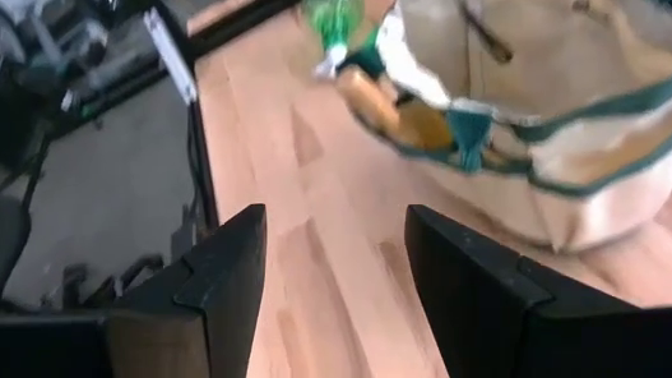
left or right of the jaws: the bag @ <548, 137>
right
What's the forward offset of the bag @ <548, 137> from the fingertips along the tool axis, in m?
0.102 metres
